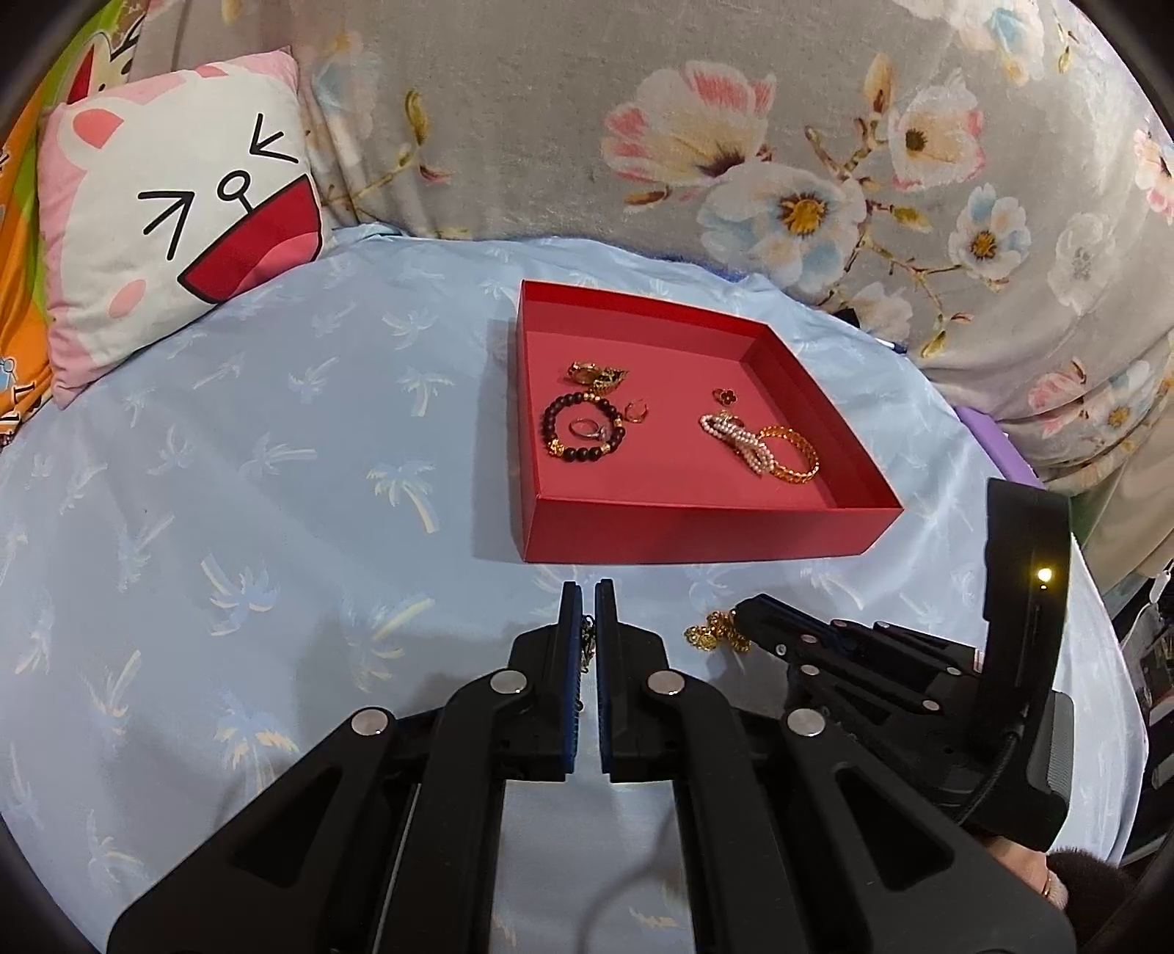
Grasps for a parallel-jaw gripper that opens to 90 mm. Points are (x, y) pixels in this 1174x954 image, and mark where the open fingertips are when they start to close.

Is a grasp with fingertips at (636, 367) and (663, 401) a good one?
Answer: No

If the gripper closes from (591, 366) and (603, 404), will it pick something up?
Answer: Yes

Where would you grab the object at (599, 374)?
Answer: [[557, 370], [632, 395]]

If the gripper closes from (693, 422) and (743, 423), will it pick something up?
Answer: Yes

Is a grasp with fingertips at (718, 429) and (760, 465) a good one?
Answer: No

